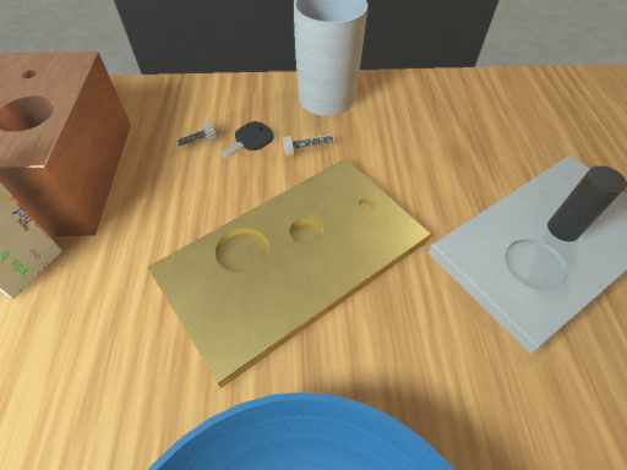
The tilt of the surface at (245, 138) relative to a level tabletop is 2 deg.
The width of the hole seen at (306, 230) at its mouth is 2cm.
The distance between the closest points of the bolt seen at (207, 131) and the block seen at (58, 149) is 4cm.
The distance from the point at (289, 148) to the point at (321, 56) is 7cm.
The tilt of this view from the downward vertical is 35 deg.
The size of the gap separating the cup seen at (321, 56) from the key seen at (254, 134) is 4cm.
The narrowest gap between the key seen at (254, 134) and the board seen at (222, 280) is 5cm.
